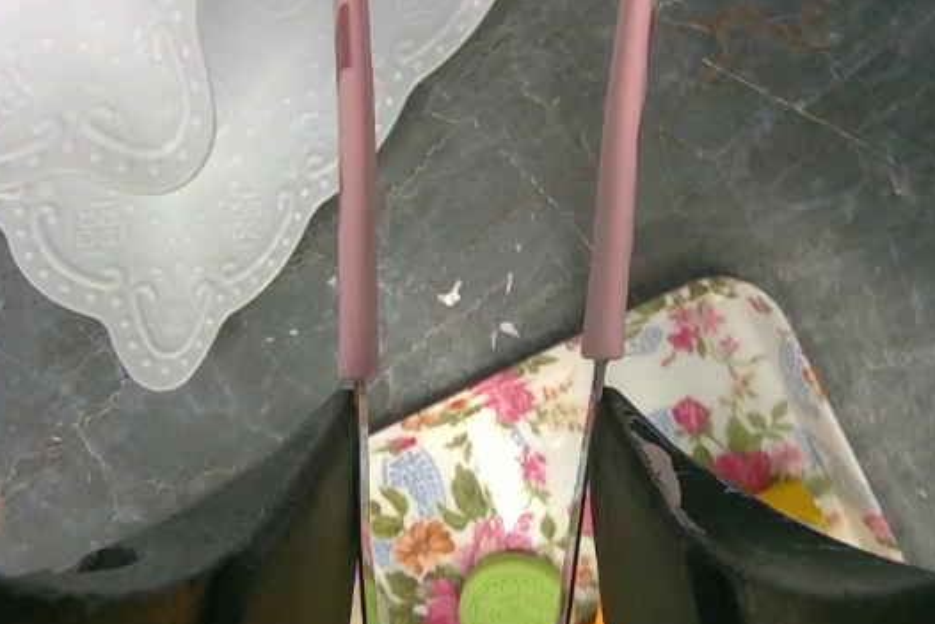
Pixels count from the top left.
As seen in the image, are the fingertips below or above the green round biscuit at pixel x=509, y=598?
above

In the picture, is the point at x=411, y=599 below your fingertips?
yes

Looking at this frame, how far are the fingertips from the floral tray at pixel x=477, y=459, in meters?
0.149 m

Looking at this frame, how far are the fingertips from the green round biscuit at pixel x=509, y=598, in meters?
0.166 m

